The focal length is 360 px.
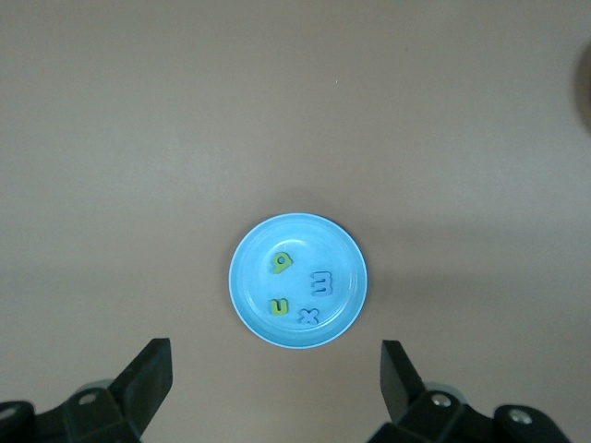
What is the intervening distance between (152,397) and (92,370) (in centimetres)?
53.1

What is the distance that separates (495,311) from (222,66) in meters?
0.550

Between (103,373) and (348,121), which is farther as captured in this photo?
(103,373)

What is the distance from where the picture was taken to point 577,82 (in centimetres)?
51.5

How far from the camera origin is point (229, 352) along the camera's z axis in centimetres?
55.4

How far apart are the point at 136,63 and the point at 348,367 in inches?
22.00

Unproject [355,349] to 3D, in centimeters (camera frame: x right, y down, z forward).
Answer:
(8.8, 19.1, 55.0)

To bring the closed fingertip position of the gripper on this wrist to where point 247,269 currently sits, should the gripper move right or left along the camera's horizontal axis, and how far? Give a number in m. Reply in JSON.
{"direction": "left", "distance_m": 0.065}

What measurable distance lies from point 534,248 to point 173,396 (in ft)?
1.970

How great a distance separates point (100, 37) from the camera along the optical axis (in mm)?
521

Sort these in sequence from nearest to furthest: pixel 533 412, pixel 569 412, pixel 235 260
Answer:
pixel 533 412, pixel 235 260, pixel 569 412

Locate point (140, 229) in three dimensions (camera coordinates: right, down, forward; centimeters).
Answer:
(-23.9, 0.6, 54.2)

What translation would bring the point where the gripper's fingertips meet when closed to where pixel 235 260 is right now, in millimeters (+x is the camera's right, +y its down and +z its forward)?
(-81, -11, 353)

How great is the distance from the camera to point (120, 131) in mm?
531

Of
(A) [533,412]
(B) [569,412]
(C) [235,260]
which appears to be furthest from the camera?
(B) [569,412]

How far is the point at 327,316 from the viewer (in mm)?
540

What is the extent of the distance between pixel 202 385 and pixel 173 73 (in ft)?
1.566

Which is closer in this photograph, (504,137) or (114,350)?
(504,137)

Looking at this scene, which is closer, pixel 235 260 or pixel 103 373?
pixel 235 260

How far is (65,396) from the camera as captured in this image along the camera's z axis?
0.564 m

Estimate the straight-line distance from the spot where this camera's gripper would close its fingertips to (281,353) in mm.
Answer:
411

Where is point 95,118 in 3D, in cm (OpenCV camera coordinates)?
(-30.3, -16.0, 53.0)

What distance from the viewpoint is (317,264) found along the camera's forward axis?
1.756 feet

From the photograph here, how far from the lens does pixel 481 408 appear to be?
1.812ft

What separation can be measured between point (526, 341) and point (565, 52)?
0.430 m

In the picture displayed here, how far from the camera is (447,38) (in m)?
0.513

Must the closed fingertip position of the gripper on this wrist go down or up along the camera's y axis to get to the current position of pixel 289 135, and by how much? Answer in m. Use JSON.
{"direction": "up", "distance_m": 0.195}
